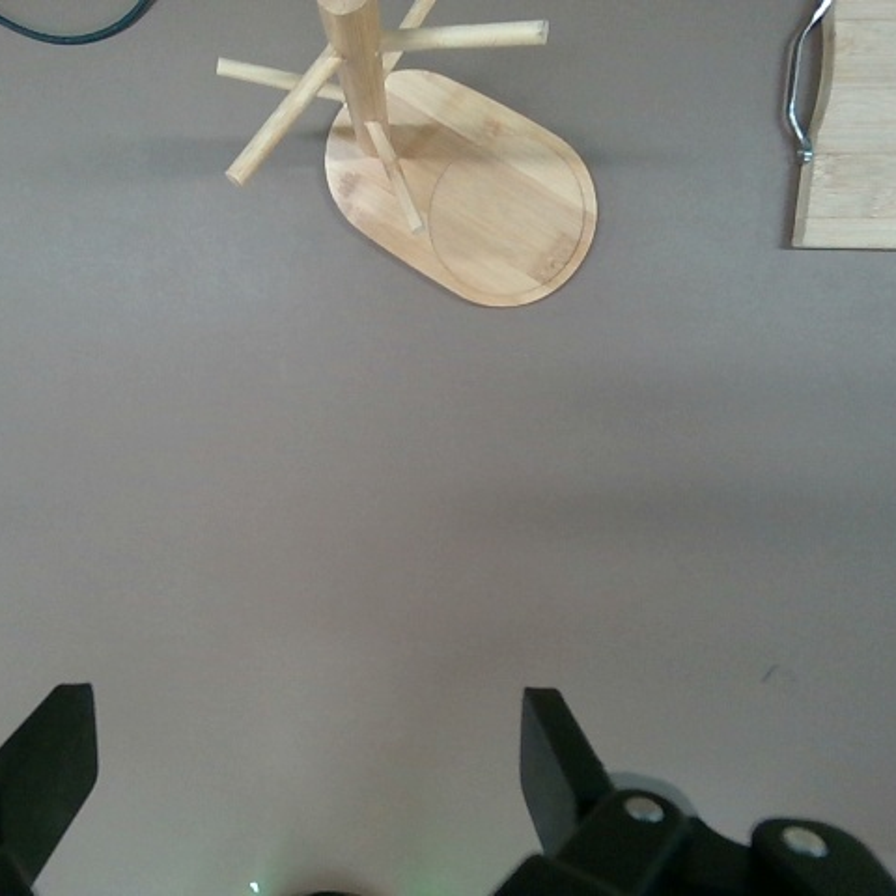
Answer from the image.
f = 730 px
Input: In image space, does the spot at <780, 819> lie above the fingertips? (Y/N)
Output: N.
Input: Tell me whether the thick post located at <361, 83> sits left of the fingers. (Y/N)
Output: N
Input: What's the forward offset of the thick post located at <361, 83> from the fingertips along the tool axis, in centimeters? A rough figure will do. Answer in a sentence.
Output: The fingertips would come level with the thick post located at <361, 83> after a forward move of 22 cm.
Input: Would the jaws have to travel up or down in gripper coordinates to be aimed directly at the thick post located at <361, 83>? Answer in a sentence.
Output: In the end effector's frame, the vertical direction toward the thick post located at <361, 83> is up.
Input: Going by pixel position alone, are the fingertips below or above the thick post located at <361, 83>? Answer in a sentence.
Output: The fingertips appear below the thick post located at <361, 83> in the shot.
